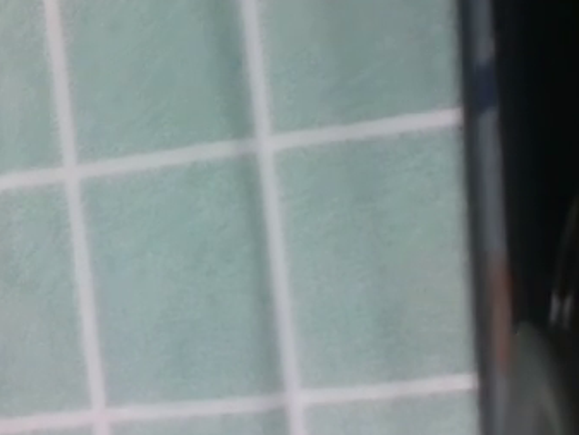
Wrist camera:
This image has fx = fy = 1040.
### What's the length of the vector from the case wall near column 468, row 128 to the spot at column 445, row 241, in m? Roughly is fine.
0.02 m

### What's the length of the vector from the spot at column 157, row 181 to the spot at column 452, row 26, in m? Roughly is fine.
0.06 m

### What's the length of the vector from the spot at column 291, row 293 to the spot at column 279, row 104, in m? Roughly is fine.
0.04 m

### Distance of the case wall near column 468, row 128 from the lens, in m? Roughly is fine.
0.19 m

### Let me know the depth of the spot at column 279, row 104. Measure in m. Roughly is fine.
0.20 m

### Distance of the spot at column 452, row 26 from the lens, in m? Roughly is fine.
0.19 m

